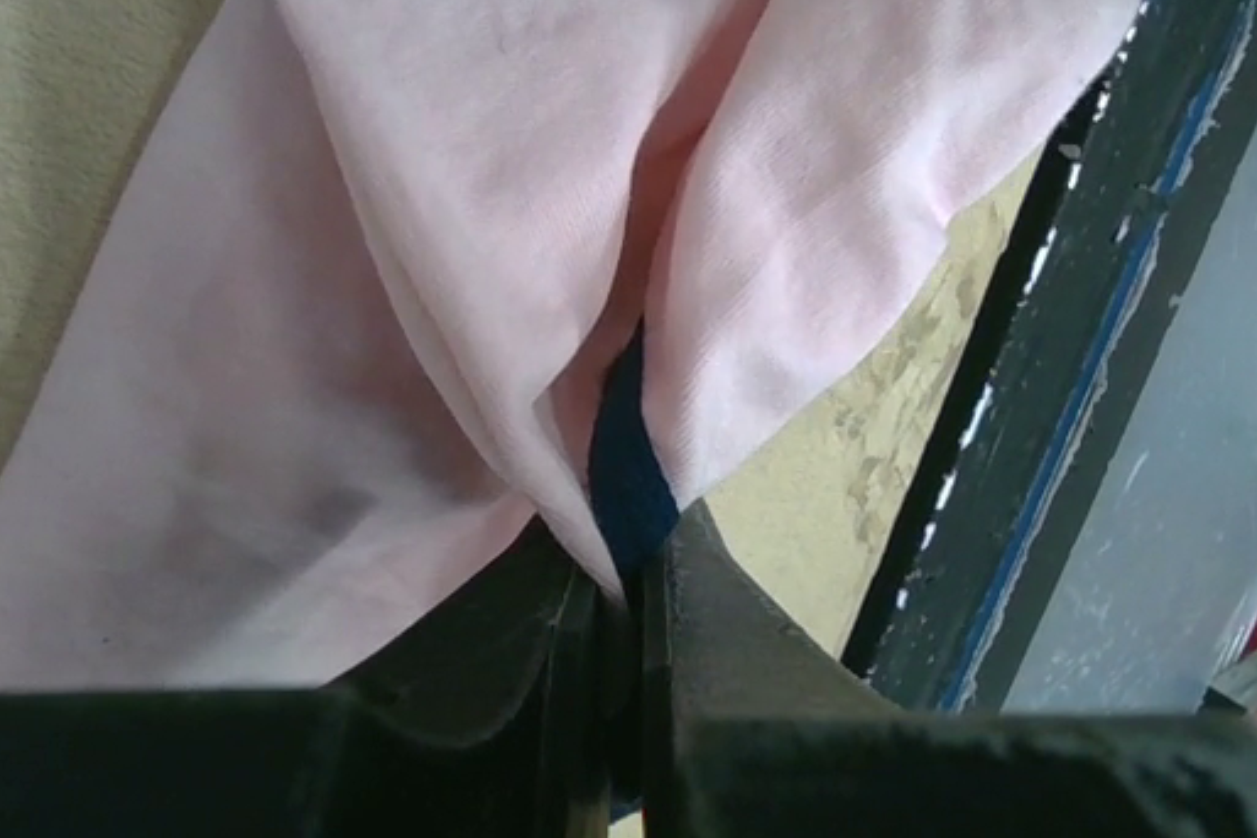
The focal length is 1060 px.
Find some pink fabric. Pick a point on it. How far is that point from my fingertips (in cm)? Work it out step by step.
Where the fingertips would meet: pixel (637, 479), depth ≈ 14.8 cm
Pink fabric: pixel (586, 101), depth ≈ 10.3 cm
Ahead = object depth - fingertip depth = 10.3 - 14.8 = -4.5 cm
Right of the fingertips ≈ -0.3 cm
Down from the fingertips ≈ -4.4 cm
Distance = √(ahead² + right² + down²) = √((-4.5)² + (-0.3)² + (-4.4)²) = 6.3 cm
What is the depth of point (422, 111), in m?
0.097
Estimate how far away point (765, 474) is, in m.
0.229
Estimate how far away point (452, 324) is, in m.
0.100
